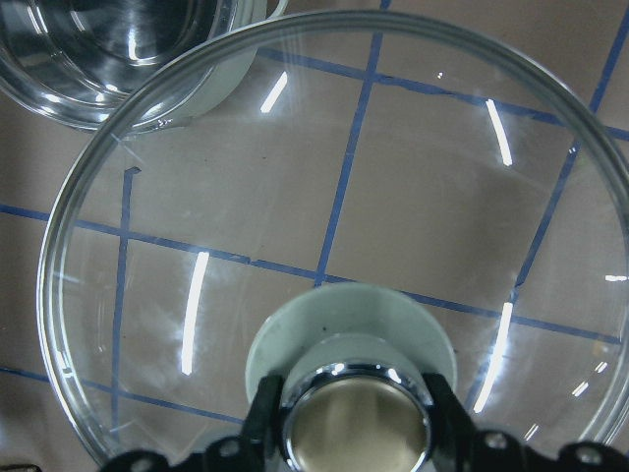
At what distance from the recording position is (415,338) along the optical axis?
14.0 centimetres

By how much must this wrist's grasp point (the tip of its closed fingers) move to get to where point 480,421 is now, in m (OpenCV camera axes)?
(0.192, 0.180, 0.417)

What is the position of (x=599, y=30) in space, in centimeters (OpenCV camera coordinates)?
(27.7, -20.1, 44.8)

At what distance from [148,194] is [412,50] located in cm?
33.3

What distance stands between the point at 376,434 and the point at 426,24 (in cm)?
12.8

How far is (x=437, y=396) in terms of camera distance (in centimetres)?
13.8

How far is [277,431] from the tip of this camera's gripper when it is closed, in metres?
0.034

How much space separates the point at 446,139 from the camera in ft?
1.616

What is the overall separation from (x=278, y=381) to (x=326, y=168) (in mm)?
387

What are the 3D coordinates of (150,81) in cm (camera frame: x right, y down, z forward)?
(-6.0, -5.4, 16.0)

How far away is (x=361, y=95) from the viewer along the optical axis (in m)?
0.482

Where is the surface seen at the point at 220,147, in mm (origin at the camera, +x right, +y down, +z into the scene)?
(-112, -96, 508)

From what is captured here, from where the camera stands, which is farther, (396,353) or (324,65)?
(324,65)

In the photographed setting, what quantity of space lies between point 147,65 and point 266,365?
39.1cm

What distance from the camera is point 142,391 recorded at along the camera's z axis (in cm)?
58.0

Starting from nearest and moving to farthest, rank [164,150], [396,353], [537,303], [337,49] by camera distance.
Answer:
[396,353] → [337,49] → [164,150] → [537,303]

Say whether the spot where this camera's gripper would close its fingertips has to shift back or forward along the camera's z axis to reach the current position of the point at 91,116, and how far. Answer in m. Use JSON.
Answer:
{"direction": "forward", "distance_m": 0.224}

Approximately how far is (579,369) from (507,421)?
11.2 cm

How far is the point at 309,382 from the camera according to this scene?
12.1cm

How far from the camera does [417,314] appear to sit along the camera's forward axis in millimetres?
141

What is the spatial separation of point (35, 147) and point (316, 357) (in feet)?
1.722

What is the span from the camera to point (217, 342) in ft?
1.903

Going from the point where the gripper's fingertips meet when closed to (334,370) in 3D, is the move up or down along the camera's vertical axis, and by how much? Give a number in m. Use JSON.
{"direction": "up", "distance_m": 0.024}

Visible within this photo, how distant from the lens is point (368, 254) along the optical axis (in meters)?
0.542

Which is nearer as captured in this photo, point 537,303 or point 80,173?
point 80,173

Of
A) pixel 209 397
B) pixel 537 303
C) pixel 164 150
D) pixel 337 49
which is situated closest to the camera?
pixel 337 49

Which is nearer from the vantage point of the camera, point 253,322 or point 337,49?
point 337,49
